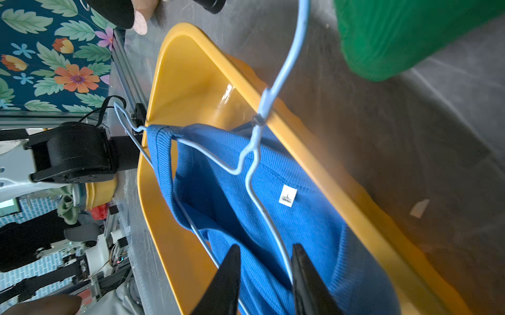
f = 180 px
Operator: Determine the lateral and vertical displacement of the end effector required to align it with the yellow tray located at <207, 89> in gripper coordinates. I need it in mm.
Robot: left by 62; up by 60
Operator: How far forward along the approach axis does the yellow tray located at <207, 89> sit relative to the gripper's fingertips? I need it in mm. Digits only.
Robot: 147
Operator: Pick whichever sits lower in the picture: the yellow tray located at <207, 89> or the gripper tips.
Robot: the gripper tips
